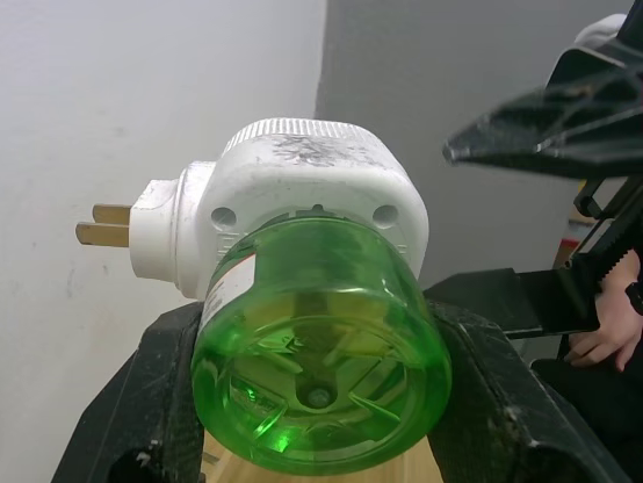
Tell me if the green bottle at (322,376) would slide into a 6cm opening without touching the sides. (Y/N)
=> Y
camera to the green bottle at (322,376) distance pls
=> 7.3cm
